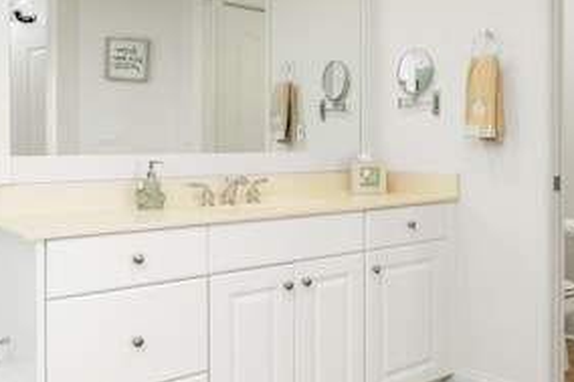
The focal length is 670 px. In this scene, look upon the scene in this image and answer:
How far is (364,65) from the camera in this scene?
10.3 ft

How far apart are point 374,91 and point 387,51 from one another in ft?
0.66

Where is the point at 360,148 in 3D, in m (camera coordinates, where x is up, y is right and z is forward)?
(0.20, 0.35, 3.15)

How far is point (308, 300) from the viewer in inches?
94.6

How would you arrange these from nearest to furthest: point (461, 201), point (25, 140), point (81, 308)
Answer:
point (81, 308) → point (25, 140) → point (461, 201)

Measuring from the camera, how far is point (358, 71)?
3148 mm

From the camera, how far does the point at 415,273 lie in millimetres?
2710

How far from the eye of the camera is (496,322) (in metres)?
2.68

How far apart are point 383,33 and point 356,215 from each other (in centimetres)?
106

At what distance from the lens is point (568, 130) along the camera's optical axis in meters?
3.57

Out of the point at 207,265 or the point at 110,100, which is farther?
the point at 110,100

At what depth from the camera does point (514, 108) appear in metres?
2.55

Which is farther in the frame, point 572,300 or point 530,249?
point 572,300

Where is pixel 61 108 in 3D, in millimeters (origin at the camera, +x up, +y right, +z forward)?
(289, -751, 2463)

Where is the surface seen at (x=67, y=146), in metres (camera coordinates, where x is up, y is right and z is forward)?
(0.16, -0.73, 2.46)

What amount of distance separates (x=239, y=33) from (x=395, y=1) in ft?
2.50

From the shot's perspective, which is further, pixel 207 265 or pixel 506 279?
pixel 506 279

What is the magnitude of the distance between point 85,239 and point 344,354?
104cm

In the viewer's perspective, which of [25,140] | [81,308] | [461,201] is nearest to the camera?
[81,308]

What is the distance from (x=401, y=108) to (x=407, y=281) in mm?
831

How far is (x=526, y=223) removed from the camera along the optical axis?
252 centimetres

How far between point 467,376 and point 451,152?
953mm

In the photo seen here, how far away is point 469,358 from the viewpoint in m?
2.80
